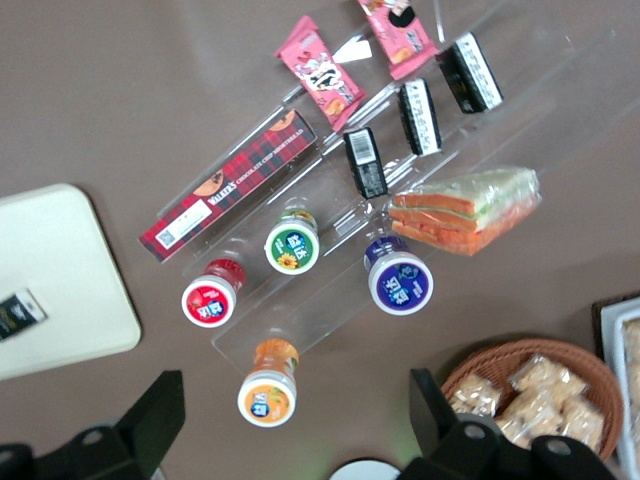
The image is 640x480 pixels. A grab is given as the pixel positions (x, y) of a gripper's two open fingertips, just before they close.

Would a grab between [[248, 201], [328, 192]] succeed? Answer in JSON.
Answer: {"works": false, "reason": "misses"}

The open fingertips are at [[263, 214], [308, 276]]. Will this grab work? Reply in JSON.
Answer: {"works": true}

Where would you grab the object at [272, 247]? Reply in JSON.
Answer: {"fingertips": [[261, 231], [327, 251]]}

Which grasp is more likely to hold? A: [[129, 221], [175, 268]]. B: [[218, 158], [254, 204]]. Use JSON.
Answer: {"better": "B", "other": "off_balance"}

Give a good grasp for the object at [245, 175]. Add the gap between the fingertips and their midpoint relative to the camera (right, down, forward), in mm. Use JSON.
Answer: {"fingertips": [[213, 165], [247, 207]], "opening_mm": 63, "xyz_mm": [-113, -65, 463]}

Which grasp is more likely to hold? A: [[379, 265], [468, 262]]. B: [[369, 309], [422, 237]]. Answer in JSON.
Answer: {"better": "B", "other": "finger_hits_object"}

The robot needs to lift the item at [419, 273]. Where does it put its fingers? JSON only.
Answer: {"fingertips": [[360, 292], [432, 256]]}

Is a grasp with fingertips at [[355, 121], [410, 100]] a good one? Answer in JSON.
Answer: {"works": false, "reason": "finger_hits_object"}

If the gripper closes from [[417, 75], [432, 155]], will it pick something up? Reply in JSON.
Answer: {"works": false, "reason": "blocked"}

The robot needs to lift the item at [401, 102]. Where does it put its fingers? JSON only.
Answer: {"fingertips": [[392, 126], [438, 111]]}

